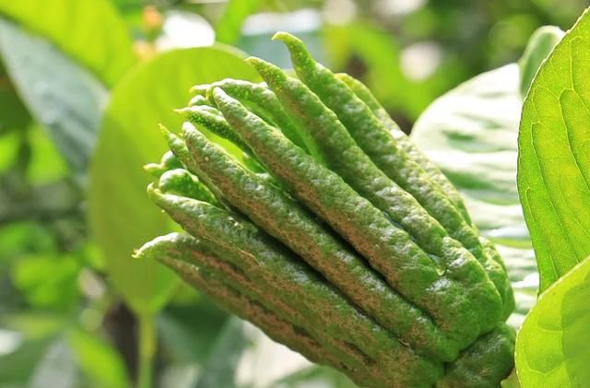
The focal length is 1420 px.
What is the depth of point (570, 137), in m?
0.43
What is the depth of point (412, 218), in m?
0.43
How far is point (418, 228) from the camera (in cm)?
43.5
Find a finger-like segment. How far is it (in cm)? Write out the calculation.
Position in the image: (298, 285)
Endpoints: (151, 188), (436, 379)
Size in the image = √((436 - 151)² + (379 - 188)²) = 343 px
Physical size ≈ 10.5 cm
Depth = focal length × physical size / size in the image = 1420 × 10.5 / 343 = 43.5 cm
